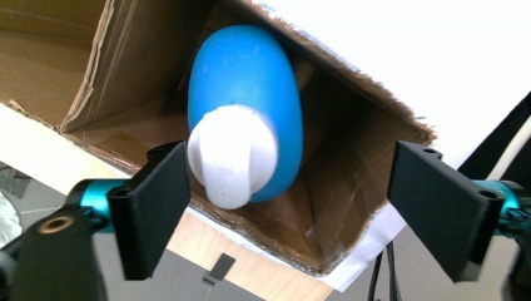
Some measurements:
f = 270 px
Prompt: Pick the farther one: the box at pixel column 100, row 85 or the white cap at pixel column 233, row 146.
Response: The box is further.

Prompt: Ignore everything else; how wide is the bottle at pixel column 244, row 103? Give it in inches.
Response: That'd be about 2.0 in.

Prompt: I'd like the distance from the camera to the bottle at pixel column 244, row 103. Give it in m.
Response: The bottle at pixel column 244, row 103 sits about 0.108 m away.

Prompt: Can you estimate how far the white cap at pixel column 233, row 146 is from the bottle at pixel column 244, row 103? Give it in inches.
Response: I'd say 1.0 in.

